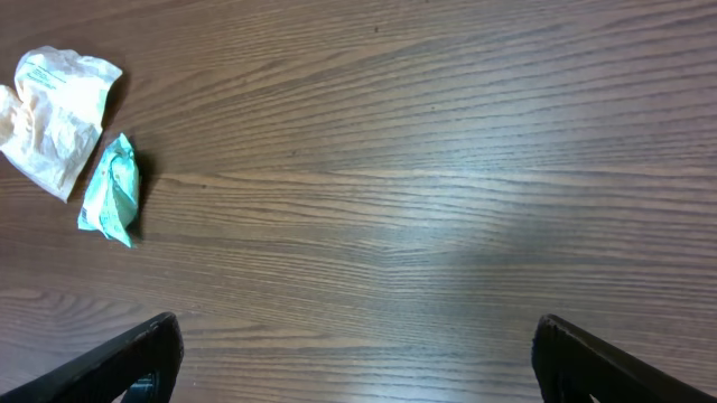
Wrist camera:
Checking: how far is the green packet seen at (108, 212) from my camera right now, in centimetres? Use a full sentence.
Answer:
The green packet seen at (108, 212) lies at roughly 41.5 cm from the camera.
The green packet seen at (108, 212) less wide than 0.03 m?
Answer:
Nope.
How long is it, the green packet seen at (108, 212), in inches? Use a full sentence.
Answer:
The estimate for the length of the green packet seen at (108, 212) is 4.4 in.
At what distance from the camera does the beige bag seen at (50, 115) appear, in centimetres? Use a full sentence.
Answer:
The beige bag seen at (50, 115) lies at roughly 45.8 cm from the camera.
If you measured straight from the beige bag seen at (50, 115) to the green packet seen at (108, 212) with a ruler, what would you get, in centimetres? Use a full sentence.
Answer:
distance from the beige bag seen at (50, 115) to the green packet seen at (108, 212) is roughly 16.5 cm
